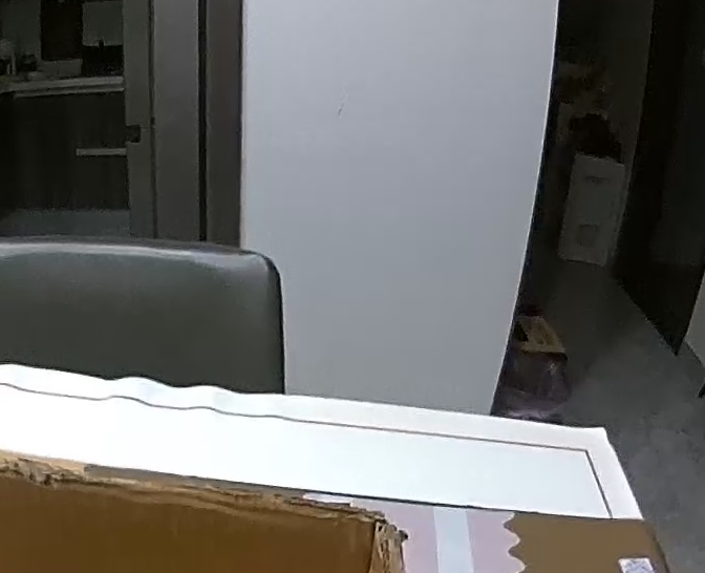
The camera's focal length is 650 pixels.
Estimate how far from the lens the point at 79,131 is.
Approximately 3.1 metres
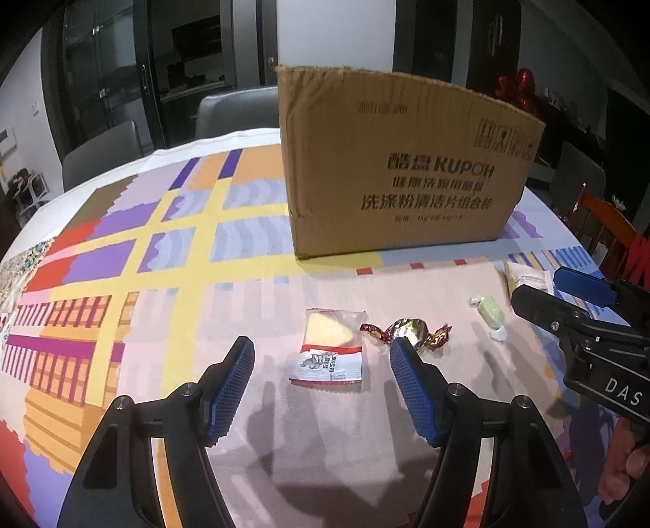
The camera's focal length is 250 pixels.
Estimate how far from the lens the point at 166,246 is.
Approximately 0.2 metres
